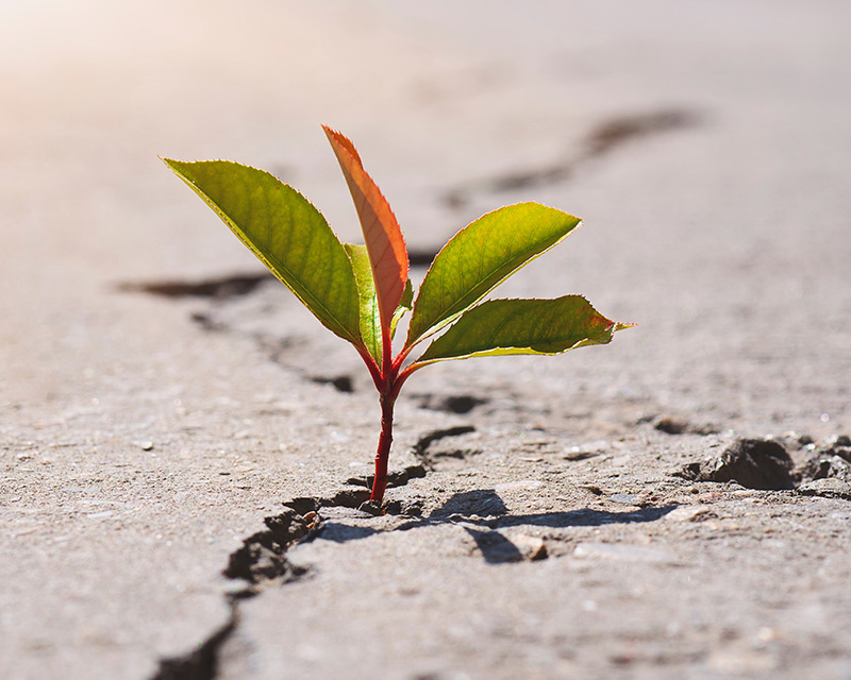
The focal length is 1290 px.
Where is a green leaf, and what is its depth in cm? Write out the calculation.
Pixel: (522, 329)
Edges: (414, 363), (629, 325)
Apparent size = sqrt((629 - 414)^2 + (363 - 325)^2) = 218 px
Actual size: about 3.1 cm
Depth = focal length * actual size / apparent size = 1290 * 3.1 / 218 = 18.3 cm
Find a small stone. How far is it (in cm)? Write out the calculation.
Pixel: (746, 465)
Edges: (678, 473), (794, 463)
Apparent size = sqrt((794 - 678)^2 + (473 - 463)^2) = 116 px
Actual size: about 2.0 cm
Depth = focal length * actual size / apparent size = 1290 * 2.0 / 116 = 22.2 cm
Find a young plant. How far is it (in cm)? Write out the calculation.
Pixel: (384, 276)
Edges: (164, 158), (604, 343)
Apparent size = sqrt((604 - 164)^2 + (343 - 158)^2) = 477 px
Actual size: about 6.8 cm
Depth = focal length * actual size / apparent size = 1290 * 6.8 / 477 = 18.4 cm
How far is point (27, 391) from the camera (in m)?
0.249
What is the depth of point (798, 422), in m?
0.241
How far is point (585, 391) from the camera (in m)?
0.262
